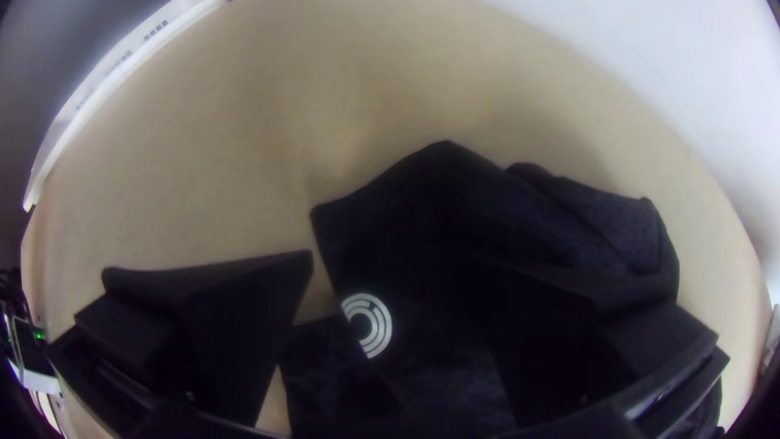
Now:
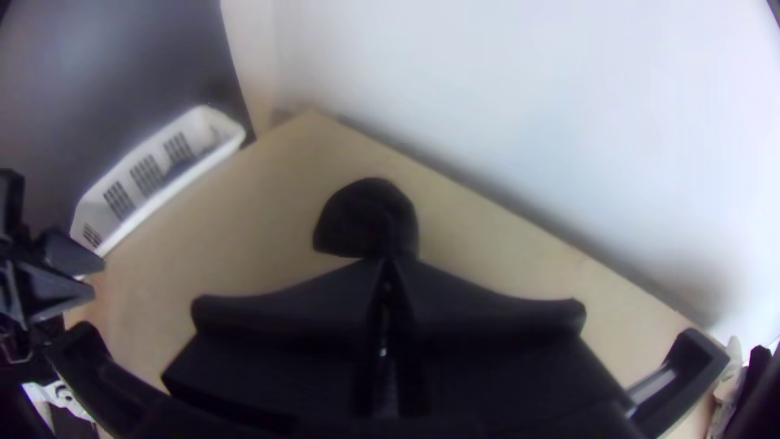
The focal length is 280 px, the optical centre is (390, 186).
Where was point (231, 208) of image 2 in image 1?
[199, 55]
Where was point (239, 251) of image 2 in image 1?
[196, 101]
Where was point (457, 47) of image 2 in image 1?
out of view
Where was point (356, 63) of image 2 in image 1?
out of view
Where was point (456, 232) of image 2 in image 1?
[547, 72]
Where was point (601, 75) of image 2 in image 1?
out of view
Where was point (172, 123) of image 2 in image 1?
[155, 12]
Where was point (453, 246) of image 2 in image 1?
[549, 88]
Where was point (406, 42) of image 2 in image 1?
out of view
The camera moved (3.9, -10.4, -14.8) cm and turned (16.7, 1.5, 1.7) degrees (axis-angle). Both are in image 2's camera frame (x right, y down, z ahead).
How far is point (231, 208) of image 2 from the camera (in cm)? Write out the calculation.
In image 1: (199, 55)
Lens distortion: too large to triangulate
Estimated depth ≈ 40.5 cm
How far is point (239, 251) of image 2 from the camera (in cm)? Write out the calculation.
In image 1: (196, 101)
Lens distortion: too large to triangulate
Estimated depth ≈ 34.8 cm
